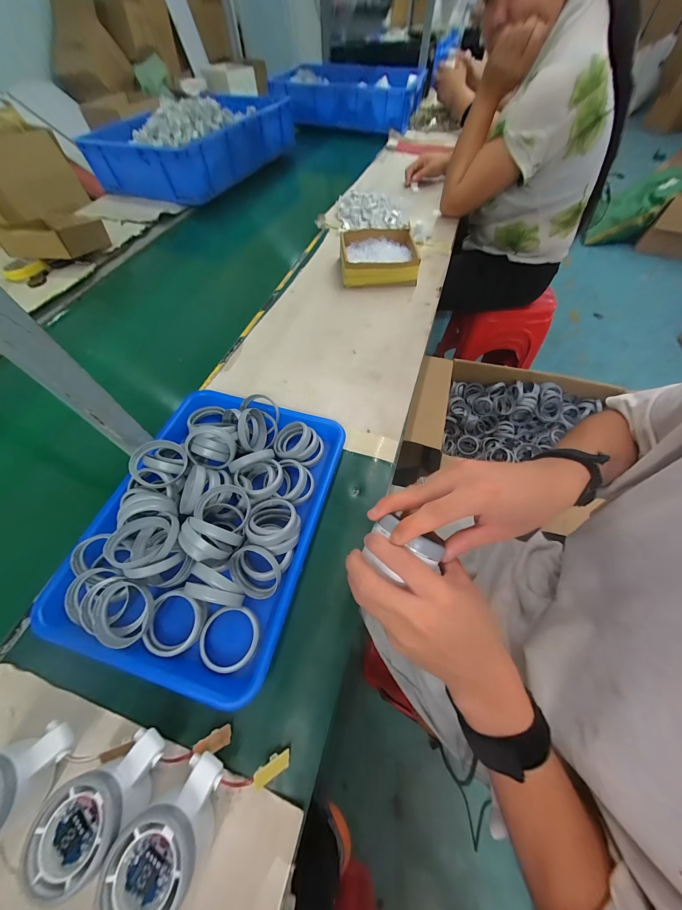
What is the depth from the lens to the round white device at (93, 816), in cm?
21.8
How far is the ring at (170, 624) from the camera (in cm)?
28.7
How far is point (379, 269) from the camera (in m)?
0.61
